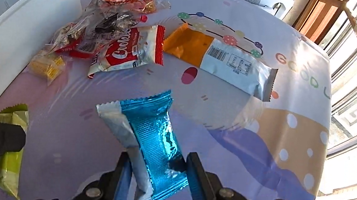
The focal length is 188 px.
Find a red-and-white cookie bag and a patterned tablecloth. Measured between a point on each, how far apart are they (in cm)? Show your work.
Red-and-white cookie bag: at (127, 51), depth: about 18.2 cm
Patterned tablecloth: at (250, 158), depth: about 15.8 cm
Difference in the image plane: about 15.8 cm
Depth difference = 18.2 - 15.8 = 2.4 cm
Distance = sqrt(difference in the image plane^2 + depth difference^2) = sqrt(15.8^2 + 2.4^2) = 16.0 cm
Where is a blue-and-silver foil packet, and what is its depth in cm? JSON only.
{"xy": [155, 143], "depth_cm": 10.7}
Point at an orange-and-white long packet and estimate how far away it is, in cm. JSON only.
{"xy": [219, 54], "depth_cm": 18.7}
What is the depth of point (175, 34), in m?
0.206
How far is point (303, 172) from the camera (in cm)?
14.9
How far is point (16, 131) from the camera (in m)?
0.101
